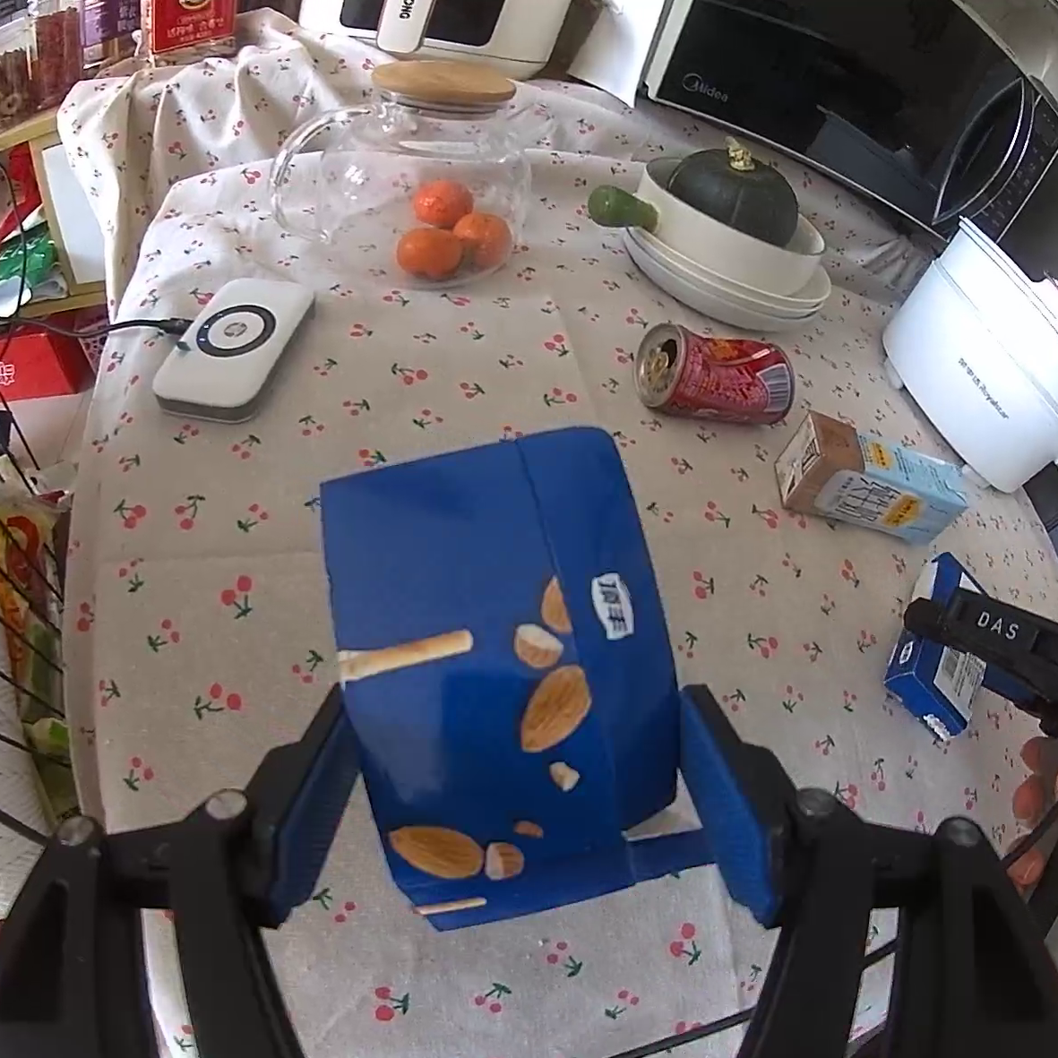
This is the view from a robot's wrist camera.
The blue almond-print carton at pixel x=499, y=625 appears at a camera distance of 4.1 in.
The real-world width of the blue almond-print carton at pixel x=499, y=625 is close to 2.6 in.
Between the crushed red can at pixel x=723, y=379 and the blue box at pixel x=933, y=678, the nearer to the camera turns out to be the blue box.
